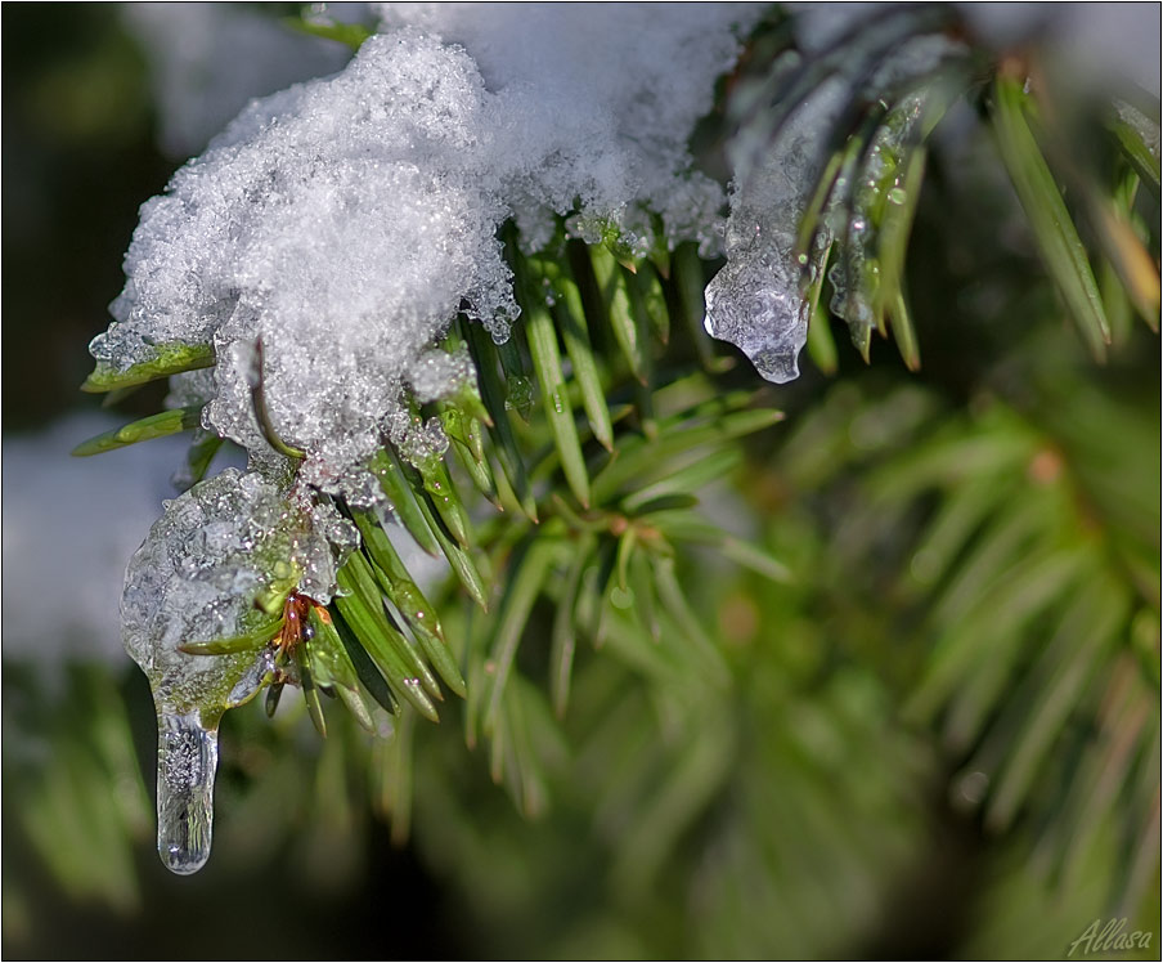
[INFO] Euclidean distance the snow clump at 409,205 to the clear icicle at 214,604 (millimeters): 36
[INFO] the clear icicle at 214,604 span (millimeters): 30
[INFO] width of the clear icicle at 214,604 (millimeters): 16
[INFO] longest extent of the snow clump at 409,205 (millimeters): 61
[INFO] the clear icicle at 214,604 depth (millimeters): 104
